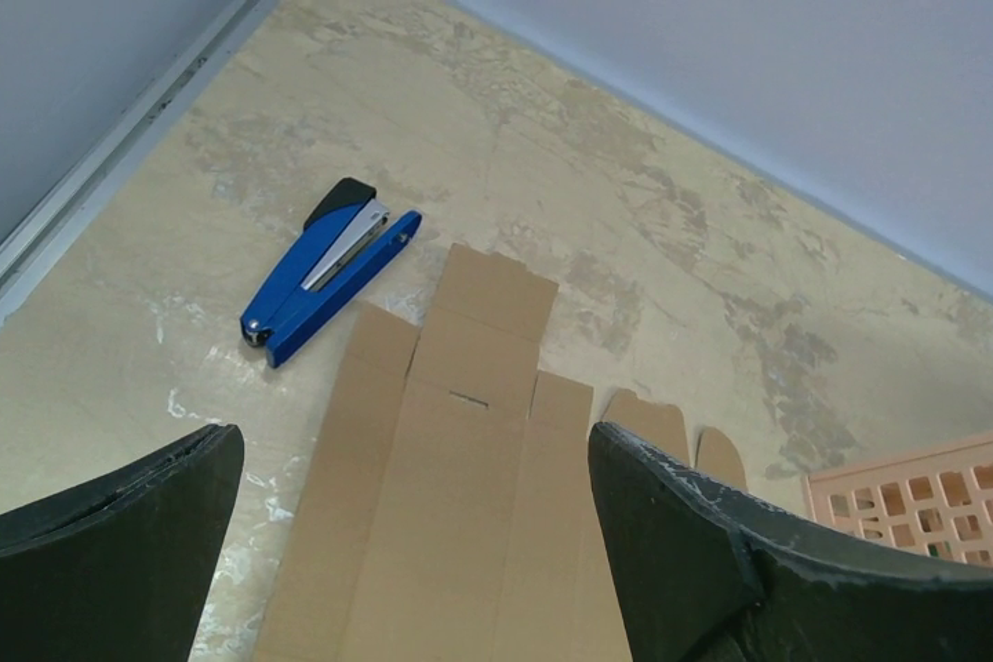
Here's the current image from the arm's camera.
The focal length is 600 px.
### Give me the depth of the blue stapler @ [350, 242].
411 millimetres.

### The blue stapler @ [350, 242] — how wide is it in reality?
52 millimetres.

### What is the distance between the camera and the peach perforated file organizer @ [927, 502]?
399 millimetres.

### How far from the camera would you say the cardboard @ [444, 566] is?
362 millimetres.

